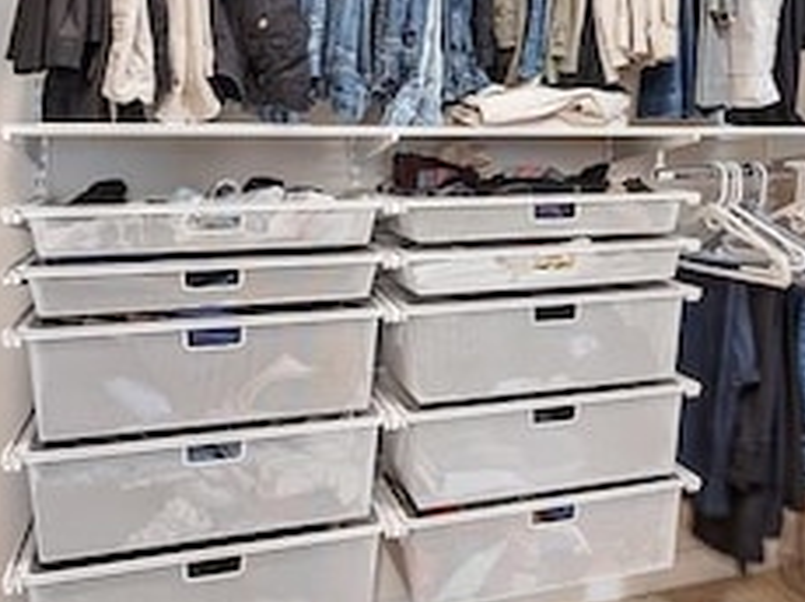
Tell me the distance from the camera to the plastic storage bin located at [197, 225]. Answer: Roughly 1.79 m.
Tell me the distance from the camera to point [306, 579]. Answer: Roughly 1.90 m.
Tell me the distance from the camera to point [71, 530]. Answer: Roughly 1.76 m.
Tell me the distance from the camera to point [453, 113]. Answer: Roughly 2.05 m.
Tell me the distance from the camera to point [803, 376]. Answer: Roughly 2.28 m.
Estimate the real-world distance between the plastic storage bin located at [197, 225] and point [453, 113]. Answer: Roughly 0.46 m.
